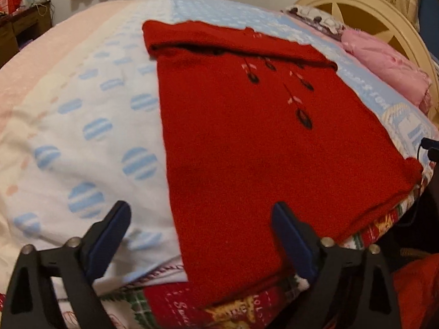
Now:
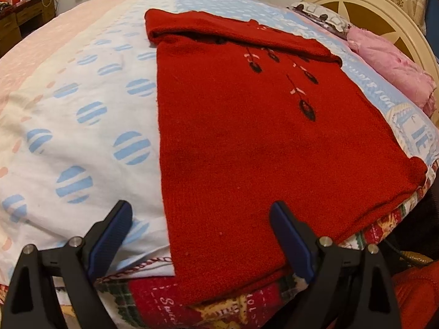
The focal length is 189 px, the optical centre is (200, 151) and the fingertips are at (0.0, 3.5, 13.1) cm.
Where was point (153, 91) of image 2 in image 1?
[156, 106]
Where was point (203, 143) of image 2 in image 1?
[206, 157]
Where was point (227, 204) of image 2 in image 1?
[232, 214]
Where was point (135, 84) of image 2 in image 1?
[138, 100]
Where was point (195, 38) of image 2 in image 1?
[193, 50]
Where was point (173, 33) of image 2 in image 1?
[171, 45]
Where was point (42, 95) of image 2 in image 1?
[46, 111]
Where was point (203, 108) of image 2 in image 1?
[204, 123]
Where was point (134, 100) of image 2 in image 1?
[138, 116]
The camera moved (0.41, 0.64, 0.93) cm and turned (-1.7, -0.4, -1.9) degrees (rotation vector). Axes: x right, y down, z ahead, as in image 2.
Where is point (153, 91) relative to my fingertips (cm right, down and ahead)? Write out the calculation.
Same point in image 1: (156, 106)
Lens distortion: small
With the camera's turn undone = (156, 106) rotated by (1.7, 0.4, 1.9) degrees = (159, 99)
Parallax in y = 99 − 91 = 8 px, too small to triangulate
Depth by eye ≈ 17.3 cm
Right of the camera ≈ -4.5 cm
Down from the camera ≈ -5.8 cm
From the fingertips = (right, down, depth) − fingertips = (-4.5, -5.8, 17.3) − (0.0, 3.5, 13.1) = (-4.5, -9.3, 4.2) cm
Would the fingertips close on that exact spot? no
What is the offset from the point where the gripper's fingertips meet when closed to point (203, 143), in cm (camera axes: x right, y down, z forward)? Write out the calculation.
Same point in image 1: (206, 157)
Lens distortion: small
With the camera's turn undone = (206, 157) rotated by (1.7, 0.4, 1.9) degrees = (207, 152)
Parallax in y = 152 − 143 = 9 px, too small to triangulate
Depth by eye ≈ 14.0 cm
Right of the camera = (x − centre x) × depth / focal length = (203 − 200) × 14.0 / 189 = 0.2 cm
Down from the camera = (y − centre y) × depth / focal length = (143 − 151) × 14.0 / 189 = -0.6 cm
From the fingertips = (right, down, depth) − fingertips = (0.2, -0.6, 14.0) − (0.0, 3.5, 13.1) = (0.2, -4.1, 0.9) cm
Would the fingertips close on that exact spot? no
